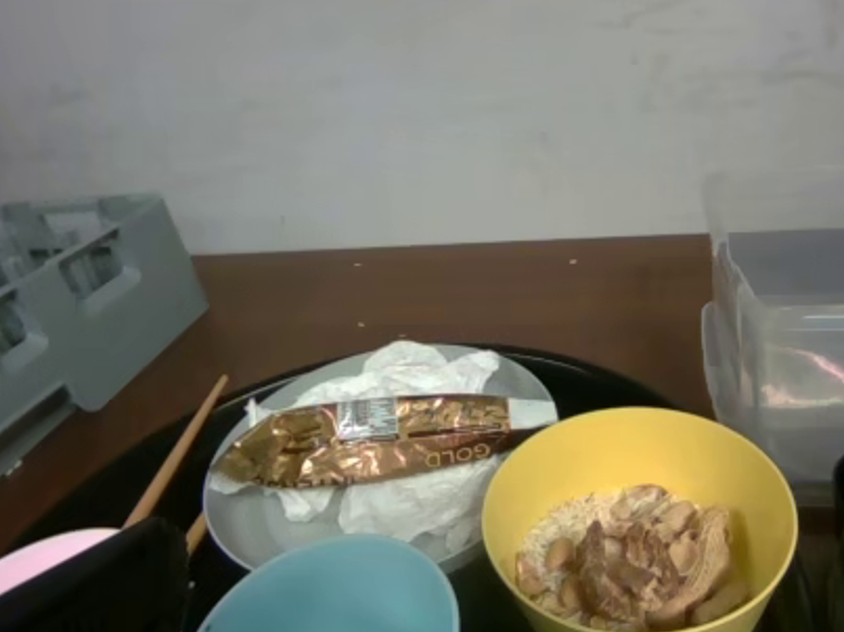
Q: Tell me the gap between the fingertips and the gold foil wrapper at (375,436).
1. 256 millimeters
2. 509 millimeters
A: 1
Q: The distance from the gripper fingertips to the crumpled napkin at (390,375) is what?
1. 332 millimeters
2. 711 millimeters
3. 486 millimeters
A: 1
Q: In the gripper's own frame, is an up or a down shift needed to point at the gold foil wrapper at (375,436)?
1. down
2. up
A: 1
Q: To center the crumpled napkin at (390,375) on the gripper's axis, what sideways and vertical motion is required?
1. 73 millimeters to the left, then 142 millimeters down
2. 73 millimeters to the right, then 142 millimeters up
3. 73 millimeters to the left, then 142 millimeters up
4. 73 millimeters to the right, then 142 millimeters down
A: 1
